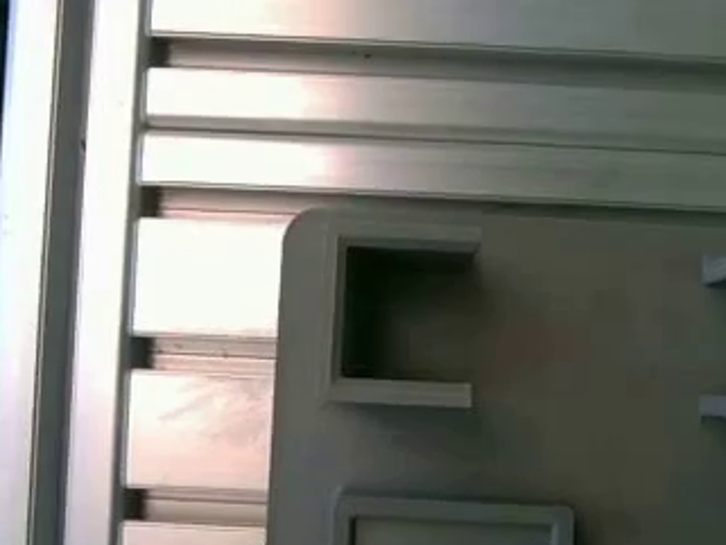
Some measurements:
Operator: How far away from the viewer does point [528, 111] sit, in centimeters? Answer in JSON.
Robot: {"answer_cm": 23.9}
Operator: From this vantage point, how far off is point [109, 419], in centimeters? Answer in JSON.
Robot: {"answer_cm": 23.7}
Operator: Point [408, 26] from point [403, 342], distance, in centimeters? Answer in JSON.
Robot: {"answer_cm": 8.4}
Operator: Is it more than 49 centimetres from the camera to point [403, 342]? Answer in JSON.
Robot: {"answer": false}
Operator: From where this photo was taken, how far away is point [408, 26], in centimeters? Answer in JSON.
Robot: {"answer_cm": 24.3}
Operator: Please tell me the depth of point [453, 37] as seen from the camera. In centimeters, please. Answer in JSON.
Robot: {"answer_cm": 24.2}
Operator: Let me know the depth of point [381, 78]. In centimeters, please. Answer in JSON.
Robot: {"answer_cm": 24.3}
